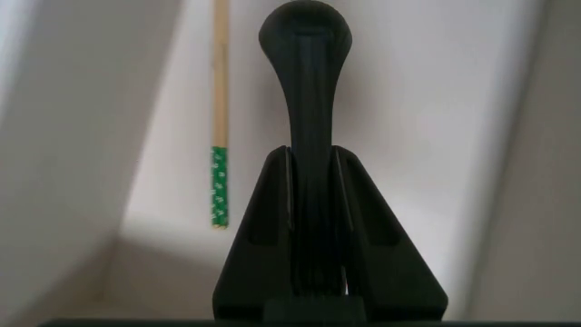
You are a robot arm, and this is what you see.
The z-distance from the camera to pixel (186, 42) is 27.2cm.
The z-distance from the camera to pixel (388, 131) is 27.6cm.
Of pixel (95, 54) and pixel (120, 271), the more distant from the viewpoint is pixel (120, 271).
